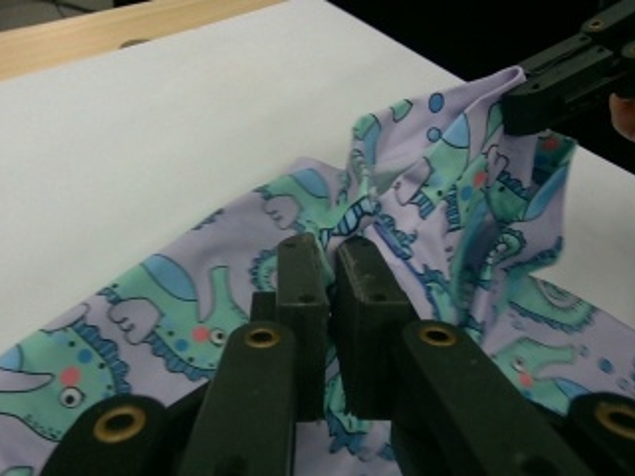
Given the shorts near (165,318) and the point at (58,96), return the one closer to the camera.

shorts near (165,318)

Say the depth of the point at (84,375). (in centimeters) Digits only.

18.6

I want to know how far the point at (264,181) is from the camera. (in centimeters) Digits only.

29.8

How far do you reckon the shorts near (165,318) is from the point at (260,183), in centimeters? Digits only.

11.9

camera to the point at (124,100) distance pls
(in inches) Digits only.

12.2

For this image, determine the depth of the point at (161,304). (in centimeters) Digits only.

21.9

